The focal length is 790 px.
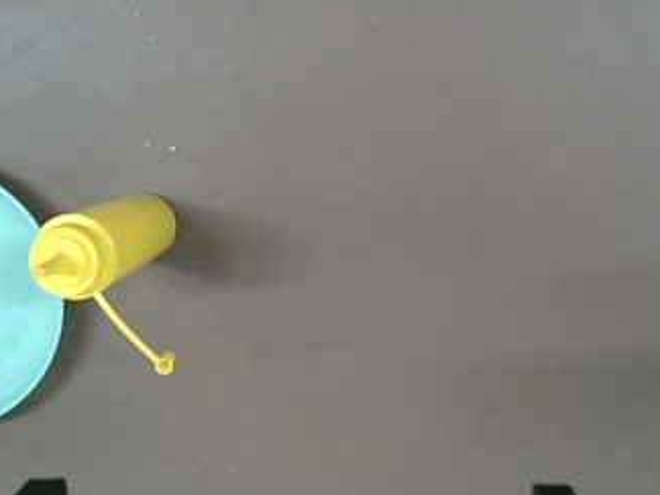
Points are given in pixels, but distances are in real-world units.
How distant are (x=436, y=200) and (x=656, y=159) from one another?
0.16 m

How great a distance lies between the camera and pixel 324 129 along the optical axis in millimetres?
551

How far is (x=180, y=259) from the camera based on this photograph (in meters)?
0.57

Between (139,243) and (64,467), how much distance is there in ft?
0.74

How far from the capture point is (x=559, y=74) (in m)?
0.54

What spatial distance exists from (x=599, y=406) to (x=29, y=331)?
1.372 ft

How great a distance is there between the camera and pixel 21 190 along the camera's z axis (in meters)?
0.57

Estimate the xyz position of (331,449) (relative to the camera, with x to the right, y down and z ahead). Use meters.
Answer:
(0.001, 0.149, 0.592)

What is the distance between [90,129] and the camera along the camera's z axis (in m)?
0.56

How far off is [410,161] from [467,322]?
12.3 centimetres

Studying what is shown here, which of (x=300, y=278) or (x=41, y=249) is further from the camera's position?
(x=300, y=278)

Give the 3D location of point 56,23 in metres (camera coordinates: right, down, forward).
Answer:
(-0.191, -0.157, 0.551)

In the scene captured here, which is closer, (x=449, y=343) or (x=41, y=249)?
(x=41, y=249)

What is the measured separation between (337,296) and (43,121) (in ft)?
0.80

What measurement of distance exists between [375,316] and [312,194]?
99mm

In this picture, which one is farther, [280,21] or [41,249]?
[280,21]

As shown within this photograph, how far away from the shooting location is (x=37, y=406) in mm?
601

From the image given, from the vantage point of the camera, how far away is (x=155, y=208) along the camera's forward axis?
0.53m

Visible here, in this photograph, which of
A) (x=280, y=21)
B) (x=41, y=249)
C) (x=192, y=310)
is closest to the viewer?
(x=41, y=249)

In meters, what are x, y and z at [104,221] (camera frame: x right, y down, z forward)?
(-0.125, -0.015, 0.445)

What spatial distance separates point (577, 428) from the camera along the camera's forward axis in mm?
578

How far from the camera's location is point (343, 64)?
1.783 ft

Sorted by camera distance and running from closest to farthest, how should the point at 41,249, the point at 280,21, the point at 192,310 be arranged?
the point at 41,249 < the point at 280,21 < the point at 192,310
